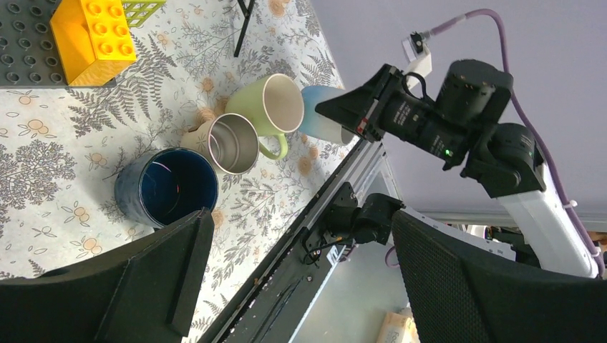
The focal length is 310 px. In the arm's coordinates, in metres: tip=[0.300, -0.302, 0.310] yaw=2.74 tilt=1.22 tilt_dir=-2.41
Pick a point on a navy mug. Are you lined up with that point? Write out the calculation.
Navy mug: pixel (165, 187)
Going straight down, the gripper lands at: (101, 214)
Gap right in the image: about 0.067 m
Gap up in the image: about 0.035 m
Image right, in the arm's axes = (cos(yaw), sin(yaw)) = (cos(2.74), sin(2.74)) = (-0.920, 0.391)
Image up, in the arm's axes = (-sin(yaw), cos(yaw)) = (-0.391, -0.920)
Move = gap right * image right + gap up * image up = 0.067 * (-0.920, 0.391) + 0.035 * (-0.391, -0.920) = (-0.075, -0.006) m
New position = tip + move = (0.300, -0.302) + (-0.075, -0.006) = (0.225, -0.308) m
Length of the move = sqrt((-0.075)^2 + (-0.006)^2) = 0.075 m
Lined up (within 0.02 m)? 0.075 >= 0.02, so no
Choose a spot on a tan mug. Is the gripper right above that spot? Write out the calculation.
Tan mug: pixel (224, 138)
Going straight down, the gripper lands at: (101, 214)
Gap right in the image: about 0.135 m
Gap up in the image: about 0.109 m
Image right, in the arm's axes = (cos(yaw), sin(yaw)) = (cos(2.74), sin(2.74)) = (-0.920, 0.391)
Image up, in the arm's axes = (-sin(yaw), cos(yaw)) = (-0.391, -0.920)
Move = gap right * image right + gap up * image up = 0.135 * (-0.920, 0.391) + 0.109 * (-0.391, -0.920) = (-0.167, -0.047) m
New position = tip + move = (0.300, -0.302) + (-0.167, -0.047) = (0.133, -0.349) m
Length of the move = sqrt((-0.167)^2 + (-0.047)^2) = 0.173 m
Lined up (within 0.02 m)? 0.173 >= 0.02, so no
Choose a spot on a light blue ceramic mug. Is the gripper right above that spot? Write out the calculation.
Light blue ceramic mug: pixel (317, 126)
Going straight down, the gripper lands at: (101, 214)
Gap right in the image: about 0.264 m
Gap up in the image: about 0.143 m
Image right, in the arm's axes = (cos(yaw), sin(yaw)) = (cos(2.74), sin(2.74)) = (-0.920, 0.391)
Image up, in the arm's axes = (-sin(yaw), cos(yaw)) = (-0.391, -0.920)
Move = gap right * image right + gap up * image up = 0.264 * (-0.920, 0.391) + 0.143 * (-0.391, -0.920) = (-0.299, -0.028) m
New position = tip + move = (0.300, -0.302) + (-0.299, -0.028) = (0.001, -0.330) m
Length of the move = sqrt((-0.299)^2 + (-0.028)^2) = 0.300 m
Lined up (within 0.02 m)? 0.300 >= 0.02, so no
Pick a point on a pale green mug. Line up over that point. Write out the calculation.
Pale green mug: pixel (275, 106)
Going straight down, the gripper lands at: (101, 214)
Gap right in the image: about 0.194 m
Gap up in the image: about 0.163 m
Image right, in the arm's axes = (cos(yaw), sin(yaw)) = (cos(2.74), sin(2.74)) = (-0.920, 0.391)
Image up, in the arm's axes = (-sin(yaw), cos(yaw)) = (-0.391, -0.920)
Move = gap right * image right + gap up * image up = 0.194 * (-0.920, 0.391) + 0.163 * (-0.391, -0.920) = (-0.242, -0.074) m
New position = tip + move = (0.300, -0.302) + (-0.242, -0.074) = (0.058, -0.376) m
Length of the move = sqrt((-0.242)^2 + (-0.074)^2) = 0.253 m
Lined up before moving (within 0.02 m)? 0.253 >= 0.02, so no
